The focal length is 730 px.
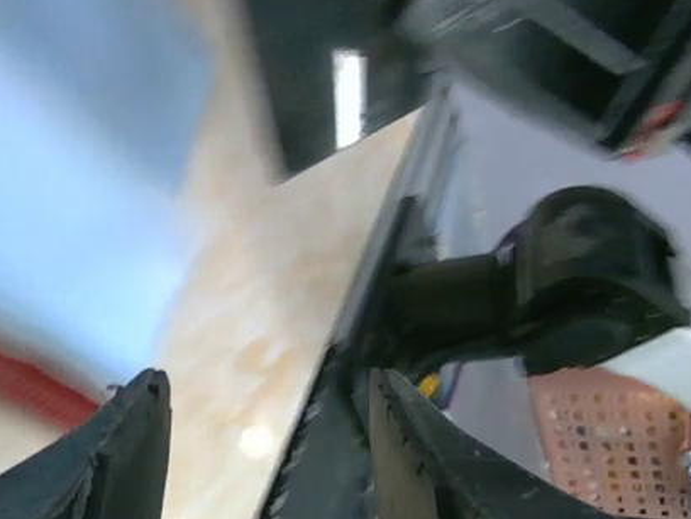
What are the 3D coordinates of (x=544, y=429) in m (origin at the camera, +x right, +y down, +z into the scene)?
(0.224, 0.195, 0.855)

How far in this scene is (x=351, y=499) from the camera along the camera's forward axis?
34.9 centimetres

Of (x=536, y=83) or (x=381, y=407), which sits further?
(x=536, y=83)

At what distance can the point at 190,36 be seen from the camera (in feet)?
0.844

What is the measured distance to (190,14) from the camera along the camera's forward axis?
281mm

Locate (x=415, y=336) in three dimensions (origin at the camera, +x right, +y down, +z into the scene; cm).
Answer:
(3.8, 4.4, 41.9)

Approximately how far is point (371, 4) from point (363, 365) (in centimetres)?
22.4

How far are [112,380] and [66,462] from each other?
10.9 cm

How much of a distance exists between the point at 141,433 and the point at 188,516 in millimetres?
143

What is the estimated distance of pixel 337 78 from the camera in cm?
19.4

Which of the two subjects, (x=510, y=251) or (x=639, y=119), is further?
(x=510, y=251)

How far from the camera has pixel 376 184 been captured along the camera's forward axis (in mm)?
464

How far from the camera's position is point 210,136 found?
11.13 inches

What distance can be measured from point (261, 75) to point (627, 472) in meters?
0.791

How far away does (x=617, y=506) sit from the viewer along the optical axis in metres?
0.872

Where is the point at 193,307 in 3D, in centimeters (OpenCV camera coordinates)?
(-5.4, 1.7, 25.6)

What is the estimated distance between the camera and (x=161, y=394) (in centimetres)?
12.5

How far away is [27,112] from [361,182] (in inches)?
10.71

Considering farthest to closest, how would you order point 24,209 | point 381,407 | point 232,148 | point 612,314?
point 612,314
point 232,148
point 24,209
point 381,407

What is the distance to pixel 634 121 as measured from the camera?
0.752 ft

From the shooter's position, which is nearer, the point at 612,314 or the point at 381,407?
the point at 381,407

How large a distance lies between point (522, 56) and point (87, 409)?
15.7 cm

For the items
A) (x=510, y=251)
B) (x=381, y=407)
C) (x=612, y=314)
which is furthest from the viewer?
(x=510, y=251)
